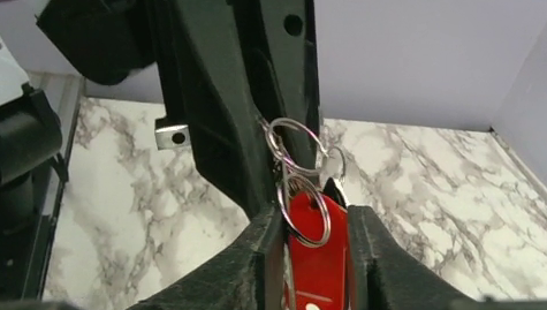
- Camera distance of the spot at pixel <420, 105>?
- Seen from the camera, the spot at pixel <420, 105> lies at a depth of 0.903 m.
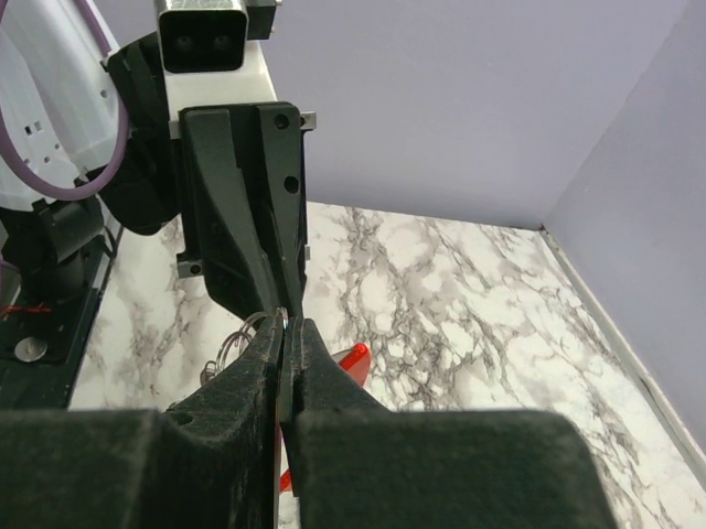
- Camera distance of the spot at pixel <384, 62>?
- Seen from the camera, the spot at pixel <384, 62> lies at a depth of 0.698 m.
